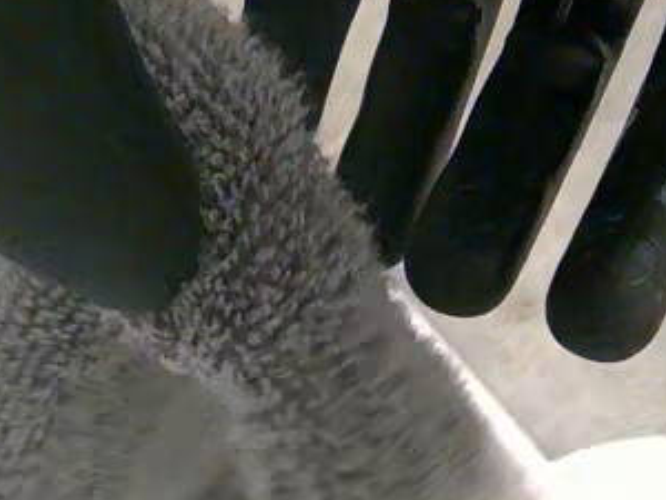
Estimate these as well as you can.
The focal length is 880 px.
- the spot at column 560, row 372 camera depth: 68 cm
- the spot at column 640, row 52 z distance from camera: 62 cm
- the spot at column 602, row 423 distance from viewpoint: 67 cm
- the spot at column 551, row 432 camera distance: 69 cm
